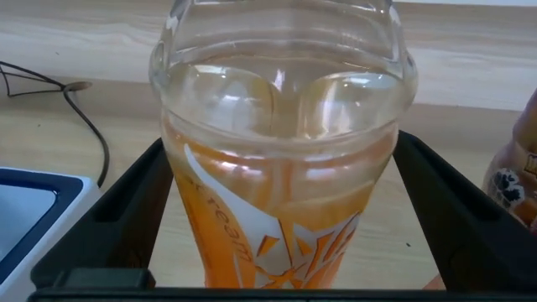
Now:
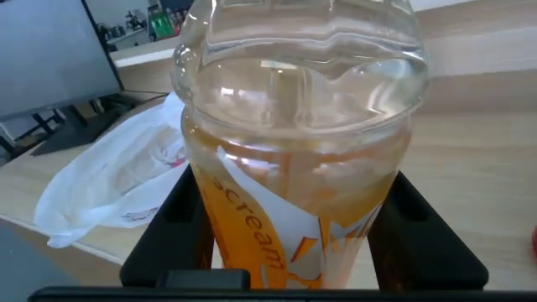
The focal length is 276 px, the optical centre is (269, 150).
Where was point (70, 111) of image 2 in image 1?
out of view
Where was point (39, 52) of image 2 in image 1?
out of view
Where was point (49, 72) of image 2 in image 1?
out of view
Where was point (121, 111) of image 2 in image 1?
out of view
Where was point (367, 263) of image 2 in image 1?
out of view
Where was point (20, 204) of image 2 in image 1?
out of view
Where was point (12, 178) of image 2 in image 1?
out of view
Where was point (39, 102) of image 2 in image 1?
out of view
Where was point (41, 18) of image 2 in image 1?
out of view
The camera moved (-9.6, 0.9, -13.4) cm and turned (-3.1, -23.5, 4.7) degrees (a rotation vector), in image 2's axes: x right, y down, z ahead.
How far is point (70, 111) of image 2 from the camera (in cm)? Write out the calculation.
Same point in image 1: out of view, so can't triangulate
Estimated depth ≈ 81.3 cm
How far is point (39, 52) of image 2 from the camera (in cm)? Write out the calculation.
Same point in image 1: out of view, so can't triangulate
Estimated depth ≈ 71.9 cm
